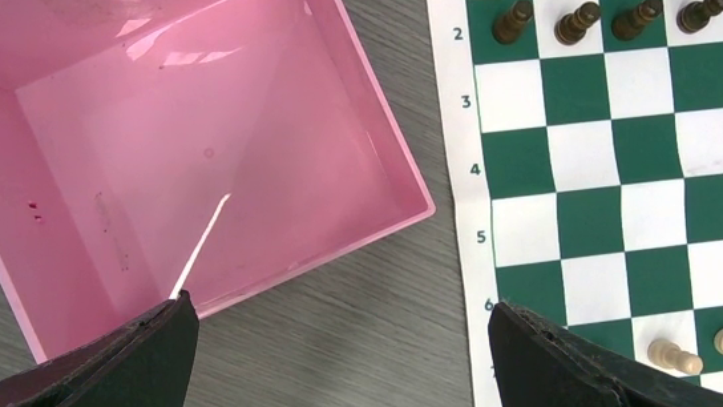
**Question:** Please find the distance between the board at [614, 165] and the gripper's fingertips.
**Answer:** about 0.210 m

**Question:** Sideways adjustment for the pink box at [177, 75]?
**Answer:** left by 0.089 m

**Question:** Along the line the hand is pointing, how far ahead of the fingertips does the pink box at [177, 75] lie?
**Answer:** about 0.163 m

